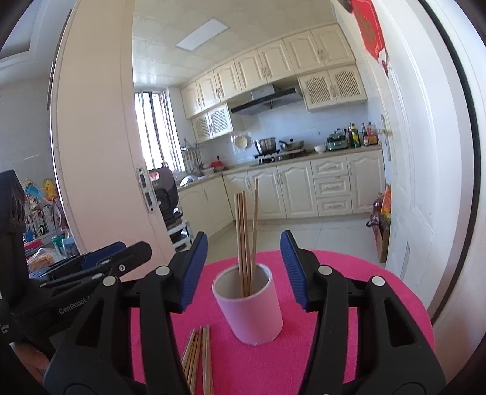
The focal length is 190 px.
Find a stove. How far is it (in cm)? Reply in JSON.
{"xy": [279, 155], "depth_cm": 225.4}
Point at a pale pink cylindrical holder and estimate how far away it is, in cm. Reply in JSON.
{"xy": [255, 321], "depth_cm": 19.1}
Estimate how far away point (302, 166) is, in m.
1.996
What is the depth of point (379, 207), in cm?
146.1
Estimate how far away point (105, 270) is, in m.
0.088
